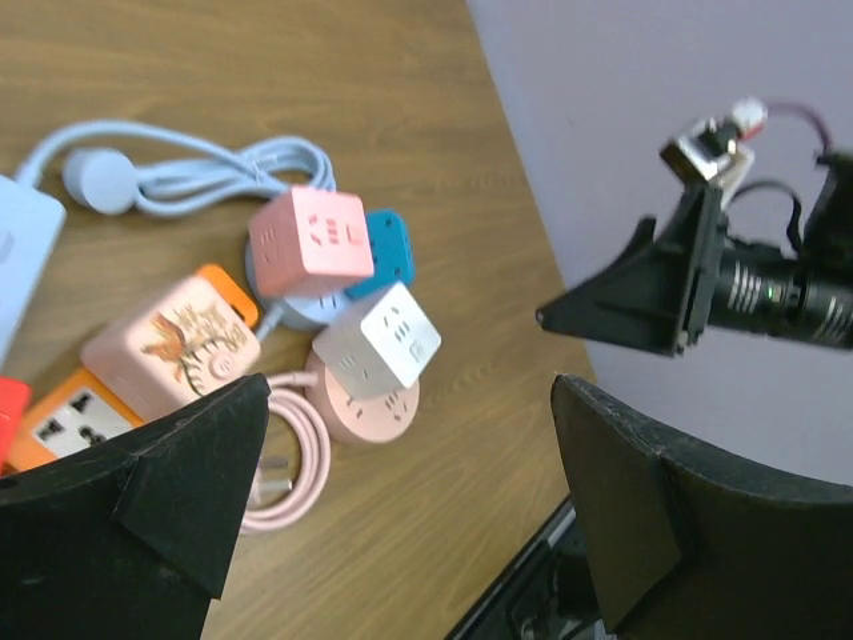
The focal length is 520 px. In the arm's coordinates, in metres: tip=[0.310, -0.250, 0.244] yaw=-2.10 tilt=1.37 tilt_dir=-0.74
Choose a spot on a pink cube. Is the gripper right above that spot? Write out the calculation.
Pink cube: pixel (309, 239)
Where the gripper would land: (130, 464)
Gap right in the image ~ 0.051 m
Gap up in the image ~ 0.136 m
Image right, in the arm's axes = (cos(yaw), sin(yaw)) = (cos(-2.10), sin(-2.10)) = (-0.505, -0.863)
Image up, in the arm's axes = (-sin(yaw), cos(yaw)) = (0.863, -0.505)
Move = gap right * image right + gap up * image up = 0.051 * (-0.505, -0.863) + 0.136 * (0.863, -0.505) = (0.092, -0.113) m
Target = tip + move = (0.310, -0.250) + (0.092, -0.113) = (0.402, -0.363) m
Distance to move = sqrt(0.092**2 + (-0.113)**2) = 0.146 m
Lined up (within 0.02 m)? 0.146 >= 0.02, so no
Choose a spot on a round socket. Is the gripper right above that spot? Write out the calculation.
Round socket: pixel (375, 420)
Where the gripper would land: (130, 464)
Gap right in the image ~ 0.162 m
Gap up in the image ~ 0.047 m
Image right, in the arm's axes = (cos(yaw), sin(yaw)) = (cos(-2.10), sin(-2.10)) = (-0.505, -0.863)
Image up, in the arm's axes = (-sin(yaw), cos(yaw)) = (0.863, -0.505)
Move = gap right * image right + gap up * image up = 0.162 * (-0.505, -0.863) + 0.047 * (0.863, -0.505) = (-0.041, -0.164) m
Target = tip + move = (0.310, -0.250) + (-0.041, -0.164) = (0.269, -0.414) m
Distance to move = sqrt((-0.041)**2 + (-0.164)**2) = 0.169 m
Lined up (within 0.02 m)? 0.169 >= 0.02, so no
